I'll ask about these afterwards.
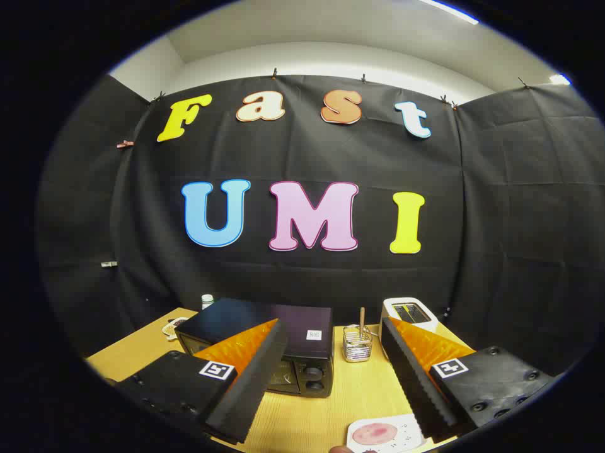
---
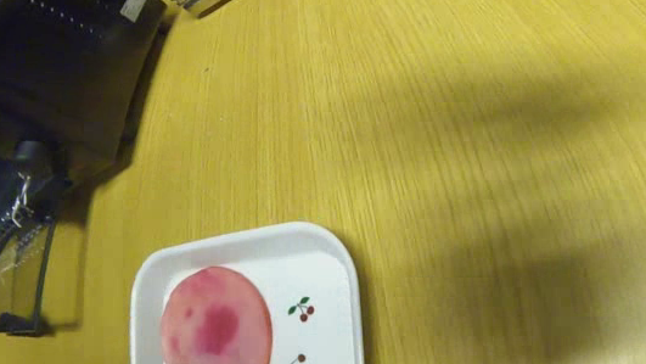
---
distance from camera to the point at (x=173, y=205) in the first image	0.830 m
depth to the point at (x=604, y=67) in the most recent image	0.146 m
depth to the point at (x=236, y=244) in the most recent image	0.190 m
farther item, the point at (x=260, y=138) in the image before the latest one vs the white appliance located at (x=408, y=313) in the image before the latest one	The point at (x=260, y=138) in the image before the latest one
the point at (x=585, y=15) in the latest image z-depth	0.161 m
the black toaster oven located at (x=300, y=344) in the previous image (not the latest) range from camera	0.316 m
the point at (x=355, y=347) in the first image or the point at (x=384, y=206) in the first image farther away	The point at (x=384, y=206) in the first image
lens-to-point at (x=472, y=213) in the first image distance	0.794 m
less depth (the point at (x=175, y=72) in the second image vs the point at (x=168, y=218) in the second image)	The point at (x=168, y=218) in the second image
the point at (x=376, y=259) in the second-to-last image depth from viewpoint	0.832 m
